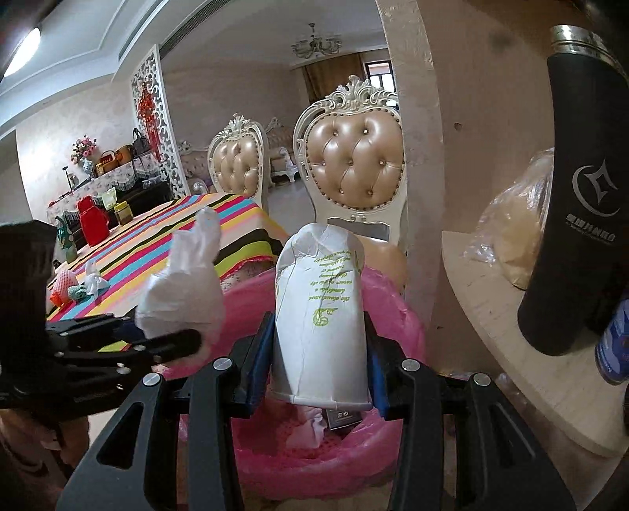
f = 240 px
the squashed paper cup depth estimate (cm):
9.7
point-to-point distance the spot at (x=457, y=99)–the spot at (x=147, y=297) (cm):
34.6
